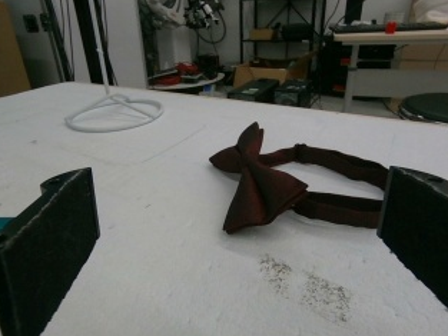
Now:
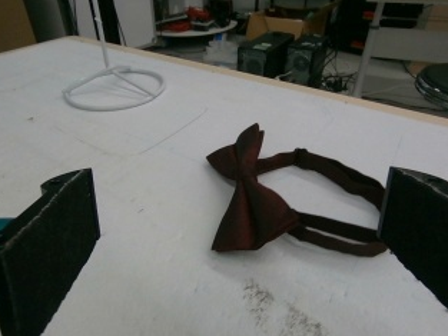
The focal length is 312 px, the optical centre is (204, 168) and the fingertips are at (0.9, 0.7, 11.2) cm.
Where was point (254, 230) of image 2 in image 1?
[264, 206]
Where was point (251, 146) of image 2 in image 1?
[252, 140]
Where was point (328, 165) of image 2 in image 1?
[328, 155]
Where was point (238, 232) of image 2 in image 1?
[248, 209]
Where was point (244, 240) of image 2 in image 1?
[255, 216]
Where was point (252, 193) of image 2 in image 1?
[259, 174]
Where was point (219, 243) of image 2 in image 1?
[230, 222]
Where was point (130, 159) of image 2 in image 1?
[134, 166]
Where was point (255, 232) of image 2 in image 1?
[265, 208]
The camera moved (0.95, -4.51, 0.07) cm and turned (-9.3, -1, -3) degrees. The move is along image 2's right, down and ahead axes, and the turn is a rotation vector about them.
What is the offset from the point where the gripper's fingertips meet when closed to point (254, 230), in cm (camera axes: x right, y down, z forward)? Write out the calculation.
Same point in image 1: (264, 206)
Lens distortion: small
With the camera's turn undone = (264, 206) rotated by (9.3, 1, 3) degrees = (268, 158)
Disparity in y = 158 - 230 = -72 px
Pixels from centre = 158 - 168 = -10 px
Depth = (focal length × move down - pixels from centre × move ahead) / disparity = (312 × (-4.51) - (-10) × 0.07) / (-72) = (-1407.12 - (-0.7)) / (-72) = -1406.42 / (-72) = 19.5 cm
Right of the camera = (x - centre x) × depth / focal length = (254 - 204) × 19.5 / 312 = 3.1 cm
Down from the camera = (y - centre y) × depth / focal length = (230 - 168) × 19.5 / 312 = 3.9 cm
From the fingertips = (right, down, depth) - fingertips = (3.1, 3.9, 19.5) - (0.9, 0.7, 11.2) = (2.2, 3.2, 8.3) cm
If I closed now, would that point be between the fingertips? no
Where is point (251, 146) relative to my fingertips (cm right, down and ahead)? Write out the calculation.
Same point in image 1: (252, 140)
Lens distortion: small
With the camera's turn undone = (252, 140) rotated by (9.3, 1, 3) degrees = (262, 90)
Disparity in y = 90 - 146 = -56 px
Pixels from centre = 90 - 168 = -78 px
Depth = (focal length × move down - pixels from centre × move ahead) / disparity = (312 × (-4.51) - (-78) × 0.07) / (-56) = (-1407.12 - (-5.46)) / (-56) = -1401.66 / (-56) = 25.0 cm
Right of the camera = (x - centre x) × depth / focal length = (251 - 204) × 25.0 / 312 = 3.8 cm
Down from the camera = (y - centre y) × depth / focal length = (146 - 168) × 25.0 / 312 = -1.8 cm
From the fingertips = (right, down, depth) - fingertips = (3.8, -1.8, 25.0) - (0.9, 0.7, 11.2) = (2.9, -2.5, 13.8) cm
If I closed now, would that point be between the fingertips? no
